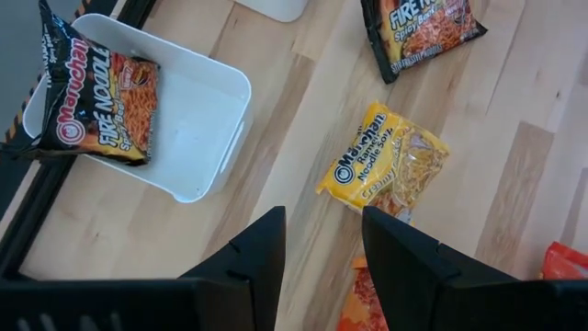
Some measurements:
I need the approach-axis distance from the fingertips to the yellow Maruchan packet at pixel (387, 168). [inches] About 8.2 inches along the axis.
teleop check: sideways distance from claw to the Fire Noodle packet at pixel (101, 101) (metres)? 0.208 metres left to line up with the Fire Noodle packet at pixel (101, 101).
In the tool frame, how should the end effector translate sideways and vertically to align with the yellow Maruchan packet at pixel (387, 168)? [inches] The in-plane displacement from the gripper axis to the yellow Maruchan packet at pixel (387, 168) amounts to 3.5 inches right and 2.2 inches down.
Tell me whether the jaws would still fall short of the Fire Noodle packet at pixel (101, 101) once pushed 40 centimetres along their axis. no
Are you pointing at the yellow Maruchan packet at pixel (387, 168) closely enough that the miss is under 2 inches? no
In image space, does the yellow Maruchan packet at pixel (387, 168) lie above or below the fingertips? In the picture, the yellow Maruchan packet at pixel (387, 168) is above the fingertips.
